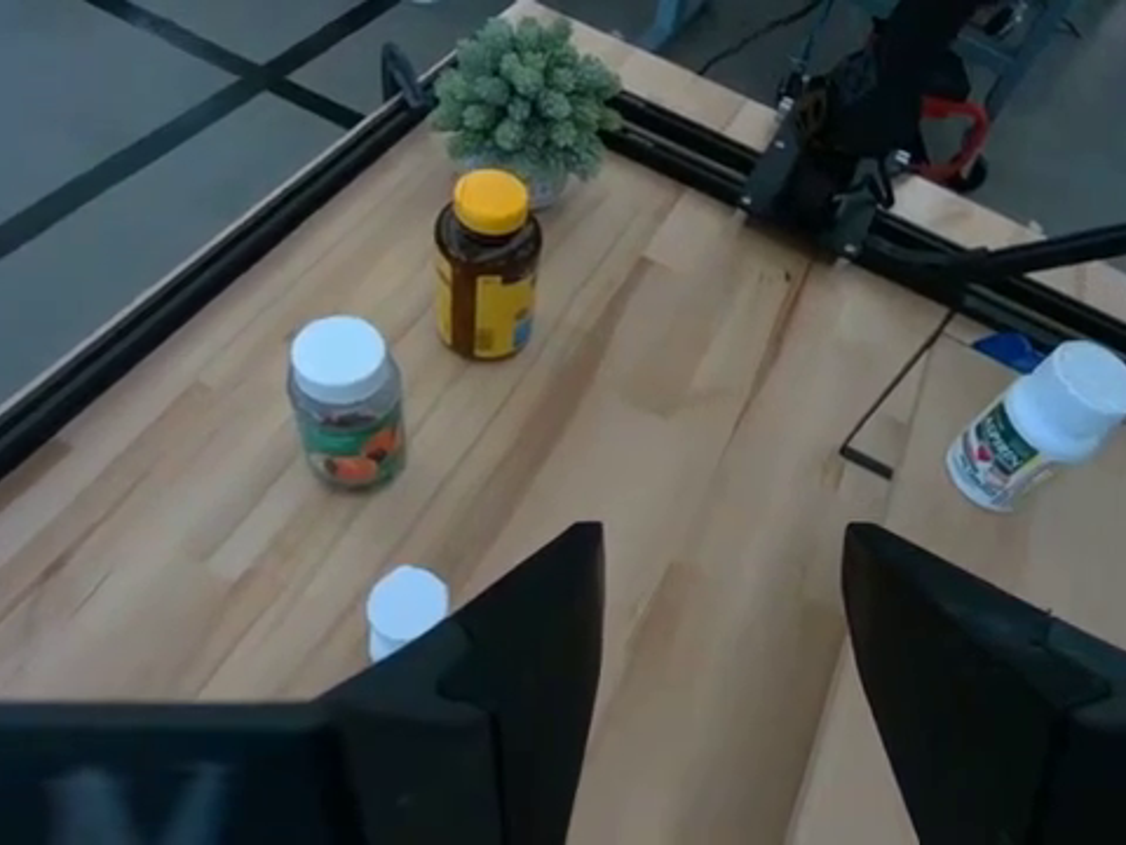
Input: Along whichever side is longest, how long is the amber yellow-capped bottle (millimetres)? A rough figure will do. Spell it out.
Output: One hundred thirty-eight millimetres.
Input: How much is the width of the amber yellow-capped bottle (millimetres)? A rough figure will do. Spell it out.
Output: Sixty-six millimetres.
Input: Find the depth of the amber yellow-capped bottle. Use millimetres. A rough figure will do. Spell it out.
Output: Four hundred eighty-eight millimetres.
